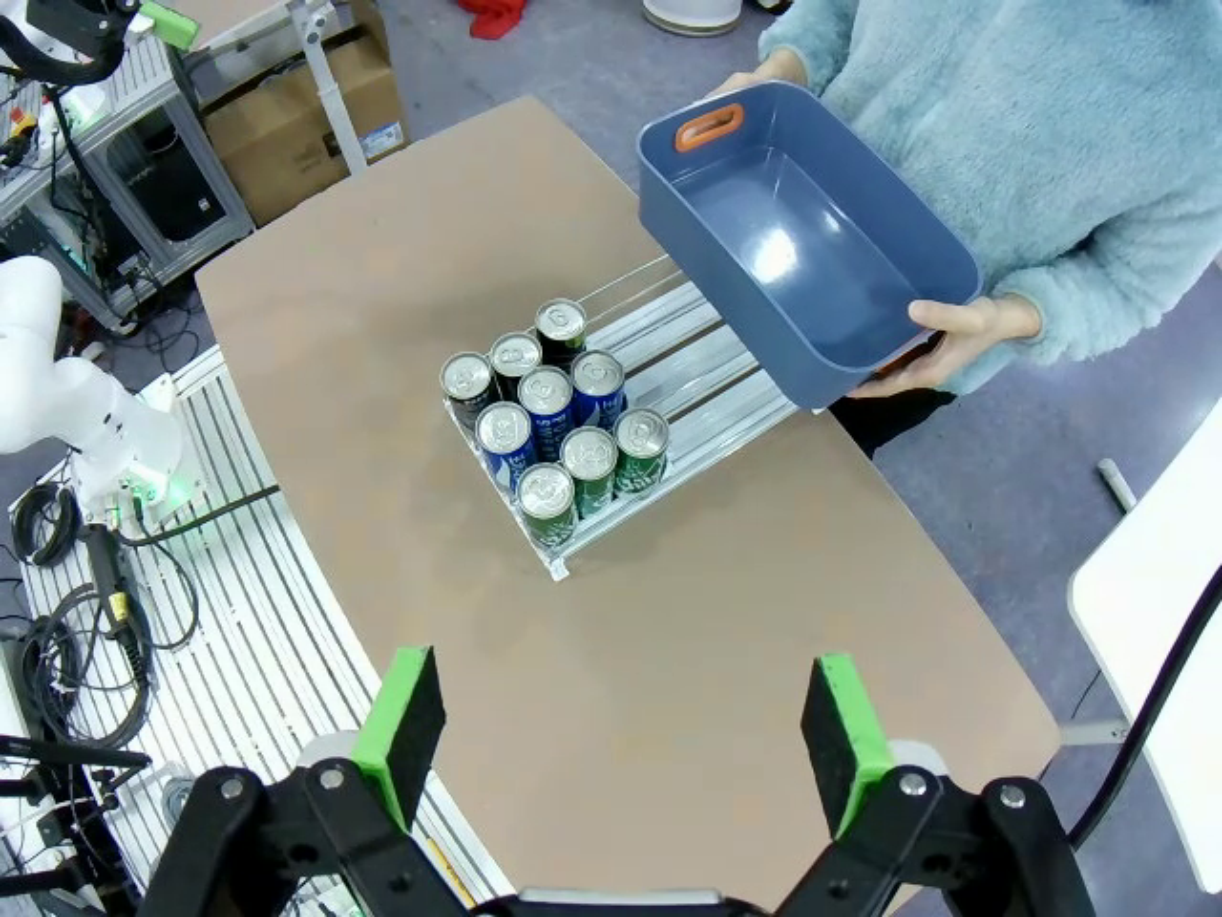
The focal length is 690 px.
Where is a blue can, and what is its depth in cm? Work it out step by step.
Location: (503, 428)
Opposite edges: (483, 456), (531, 436)
Size in pixels = sqrt((531 - 483)^2 + (456 - 436)^2) = 52 px
Real size ≈ 4.8 cm
Distance = focal length * real size / size in pixels = 690 * 4.8 / 52 = 63.7 cm
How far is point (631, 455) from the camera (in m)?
0.626
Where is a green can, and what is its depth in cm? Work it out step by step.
Location: (545, 488)
Opposite edges: (520, 508), (573, 504)
Size in pixels = sqrt((573 - 520)^2 + (508 - 504)^2) = 53 px
Real size ≈ 4.8 cm
Distance = focal length * real size / size in pixels = 690 * 4.8 / 53 = 62.5 cm
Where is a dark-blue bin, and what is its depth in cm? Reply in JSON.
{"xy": [795, 230], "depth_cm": 60.7}
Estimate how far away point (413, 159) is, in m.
0.929
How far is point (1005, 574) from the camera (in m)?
1.636
